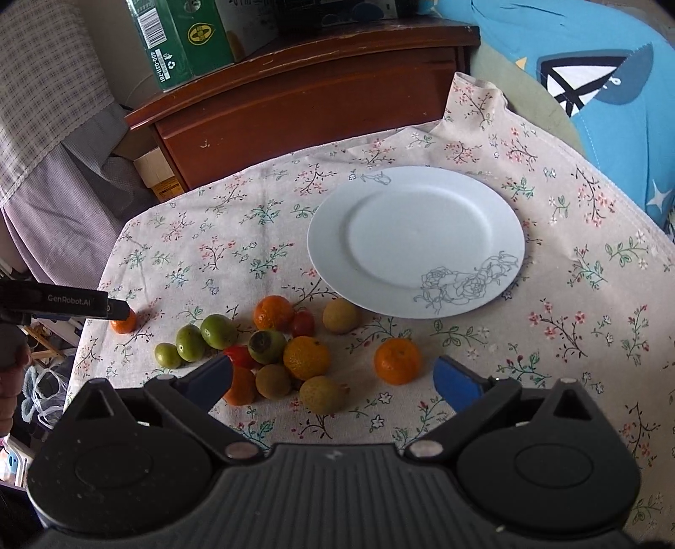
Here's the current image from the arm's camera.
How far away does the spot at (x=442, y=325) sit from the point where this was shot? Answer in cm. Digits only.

23.5

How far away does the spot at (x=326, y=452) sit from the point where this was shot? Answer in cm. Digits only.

5.6

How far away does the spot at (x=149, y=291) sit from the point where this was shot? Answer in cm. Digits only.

33.7

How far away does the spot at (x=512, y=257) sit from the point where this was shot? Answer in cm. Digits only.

24.0

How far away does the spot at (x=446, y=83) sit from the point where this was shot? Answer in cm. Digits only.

35.4

